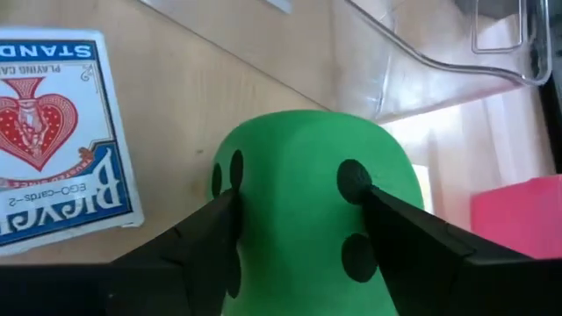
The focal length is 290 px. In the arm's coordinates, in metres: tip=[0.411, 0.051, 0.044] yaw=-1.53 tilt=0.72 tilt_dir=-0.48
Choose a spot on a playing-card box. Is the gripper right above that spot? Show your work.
Playing-card box: pixel (53, 148)
Going straight down, the gripper lands at: (307, 203)
Offset right in the picture ≈ -0.094 m
Offset up in the picture ≈ 0.022 m
Picture right, in the arm's axes = (cos(yaw), sin(yaw)) = (cos(-1.53), sin(-1.53)) = (0.041, -0.999)
Picture up, in the arm's axes = (-sin(yaw), cos(yaw)) = (0.999, 0.041)
Move = offset right · picture right + offset up · picture up = -0.094 · (0.041, -0.999) + 0.022 · (0.999, 0.041) = (0.018, 0.095) m
New position = tip + move = (0.411, 0.051) + (0.018, 0.095) = (0.429, 0.146) m
Length of the move = √(0.018² + 0.095²) = 0.097 m
Lined up (within 0.02 m)? 0.097 ≥ 0.02, so no
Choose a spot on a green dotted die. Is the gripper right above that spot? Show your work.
Green dotted die: pixel (295, 211)
Going straight down, the gripper lands at: (307, 203)
Offset right in the picture ≈ -0.012 m
Offset up in the picture ≈ -0.004 m
Picture right, in the arm's axes = (cos(yaw), sin(yaw)) = (cos(-1.53), sin(-1.53)) = (0.041, -0.999)
Picture up, in the arm's axes = (-sin(yaw), cos(yaw)) = (0.999, 0.041)
Move = offset right · picture right + offset up · picture up = -0.012 · (0.041, -0.999) + (-0.004) · (0.999, 0.041) = (-0.004, 0.012) m
New position = tip + move = (0.411, 0.051) + (-0.004, 0.012) = (0.407, 0.063) m
Length of the move = √((-0.004)² + 0.012²) = 0.013 m
Lined up (within 0.02 m)? 0.013 < 0.02, so yes
